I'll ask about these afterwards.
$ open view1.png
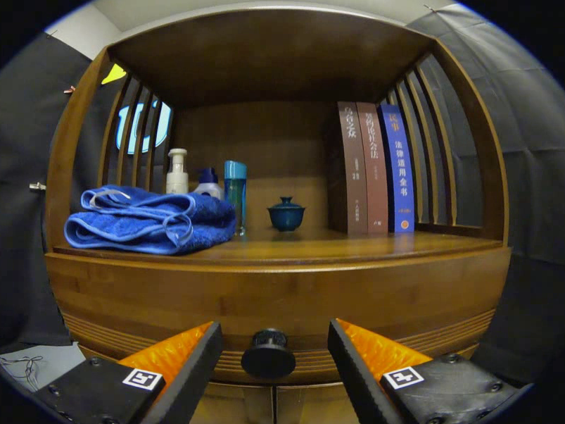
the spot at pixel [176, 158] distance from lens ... 39 cm.
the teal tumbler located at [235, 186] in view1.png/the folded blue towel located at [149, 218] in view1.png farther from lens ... The teal tumbler.
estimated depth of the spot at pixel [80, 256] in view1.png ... 16 cm.
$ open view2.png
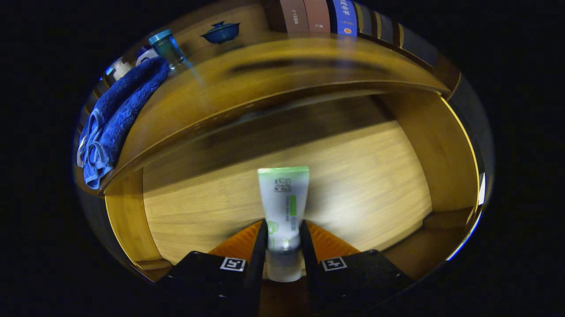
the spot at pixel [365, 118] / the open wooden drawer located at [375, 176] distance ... 9 cm.
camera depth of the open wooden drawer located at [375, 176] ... 15 cm.
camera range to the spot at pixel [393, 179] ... 14 cm.
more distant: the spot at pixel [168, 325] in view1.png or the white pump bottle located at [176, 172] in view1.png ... The white pump bottle located at [176, 172] in view1.png.
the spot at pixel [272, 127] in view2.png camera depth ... 18 cm.
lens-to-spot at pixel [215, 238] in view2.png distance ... 14 cm.
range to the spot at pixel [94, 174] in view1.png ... 76 cm.
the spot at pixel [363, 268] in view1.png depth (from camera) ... 15 cm.
